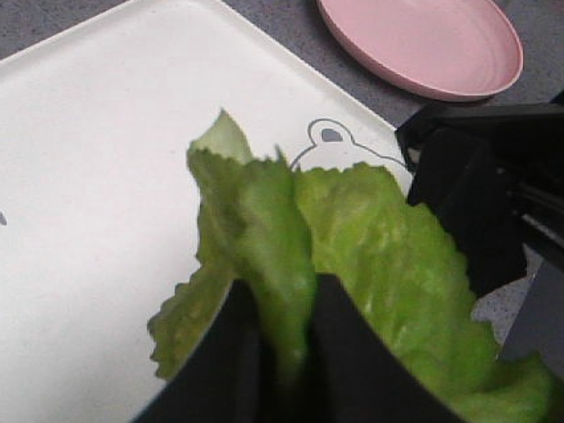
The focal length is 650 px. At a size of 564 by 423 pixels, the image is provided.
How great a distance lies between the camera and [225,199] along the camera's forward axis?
0.400ft

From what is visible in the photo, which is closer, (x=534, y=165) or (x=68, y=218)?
(x=534, y=165)

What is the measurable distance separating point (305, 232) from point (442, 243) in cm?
5.1

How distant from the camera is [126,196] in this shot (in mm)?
375

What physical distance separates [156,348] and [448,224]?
88 millimetres

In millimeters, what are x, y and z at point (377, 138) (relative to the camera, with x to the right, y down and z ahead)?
(70, -53, 473)

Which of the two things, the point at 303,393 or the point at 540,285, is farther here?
the point at 540,285

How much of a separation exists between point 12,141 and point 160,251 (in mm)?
106

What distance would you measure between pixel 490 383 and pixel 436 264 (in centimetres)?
2.7

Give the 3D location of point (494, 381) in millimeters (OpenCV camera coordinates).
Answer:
(46, 36, 146)

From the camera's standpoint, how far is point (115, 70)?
1.401ft

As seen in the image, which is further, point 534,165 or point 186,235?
point 186,235

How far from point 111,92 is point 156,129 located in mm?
39

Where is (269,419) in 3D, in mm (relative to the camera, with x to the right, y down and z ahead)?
(-2, 31, 102)

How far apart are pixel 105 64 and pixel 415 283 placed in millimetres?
339

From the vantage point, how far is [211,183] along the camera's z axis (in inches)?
5.05

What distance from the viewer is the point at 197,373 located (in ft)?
0.285

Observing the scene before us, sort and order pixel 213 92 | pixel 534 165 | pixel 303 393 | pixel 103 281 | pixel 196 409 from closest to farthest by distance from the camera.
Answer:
pixel 196 409
pixel 303 393
pixel 534 165
pixel 103 281
pixel 213 92

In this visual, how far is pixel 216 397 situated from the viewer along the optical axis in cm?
8.1

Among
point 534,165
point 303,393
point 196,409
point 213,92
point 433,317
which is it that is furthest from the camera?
point 213,92

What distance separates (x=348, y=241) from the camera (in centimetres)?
13.9

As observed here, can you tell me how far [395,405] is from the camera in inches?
3.09

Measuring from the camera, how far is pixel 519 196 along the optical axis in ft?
0.669
